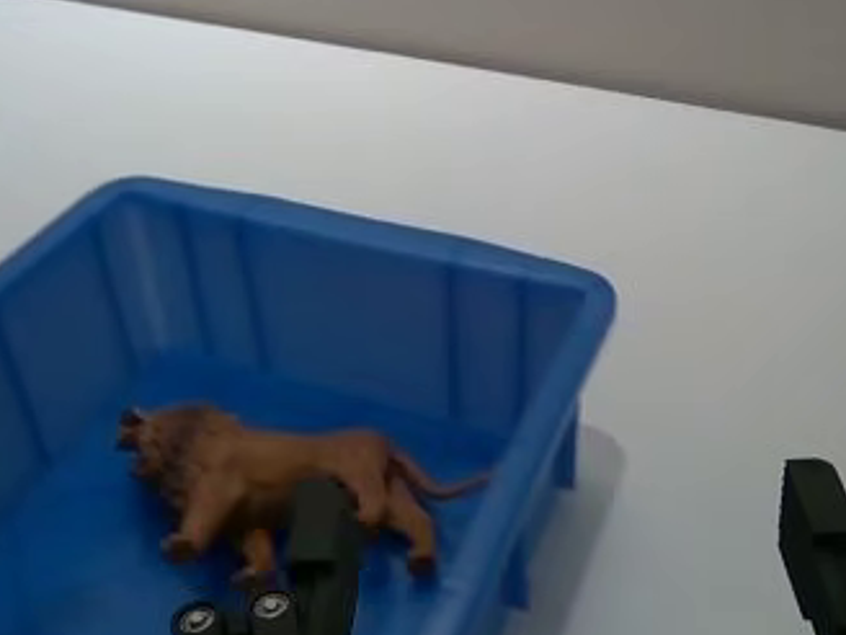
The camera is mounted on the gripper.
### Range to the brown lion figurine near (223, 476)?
Roughly 0.295 m.

